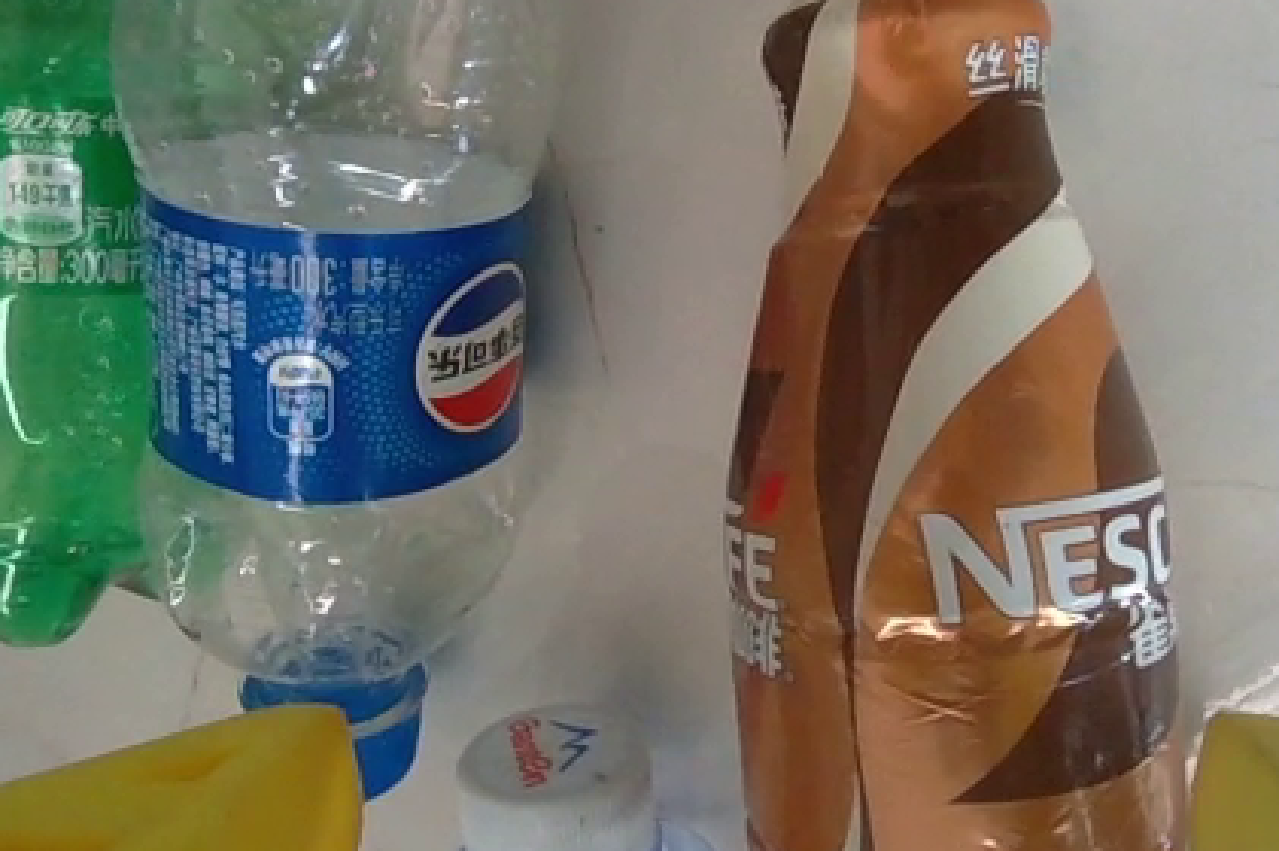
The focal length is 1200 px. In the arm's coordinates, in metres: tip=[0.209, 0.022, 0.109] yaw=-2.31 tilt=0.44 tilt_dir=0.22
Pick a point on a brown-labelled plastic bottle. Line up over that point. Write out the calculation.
Brown-labelled plastic bottle: pixel (961, 530)
Where the gripper would land: (889, 607)
Offset right in the picture ≈ 0.006 m
Offset up in the picture ≈ 0.008 m
Picture right, in the arm's axes = (cos(yaw), sin(yaw)) = (cos(-2.31), sin(-2.31)) = (-0.674, -0.739)
Picture up, in the arm's axes = (-sin(yaw), cos(yaw)) = (0.739, -0.674)
Move = offset right × picture right + offset up × picture up = 0.006 × (-0.674, -0.739) + 0.008 × (0.739, -0.674) = (0.002, -0.010) m
Target = tip + move = (0.209, 0.022) + (0.002, -0.010) = (0.211, 0.012) m
Distance to move = √(0.002² + (-0.010)²) = 0.010 m
Lined up before moving (within 0.02 m)? 0.010 < 0.02, so yes
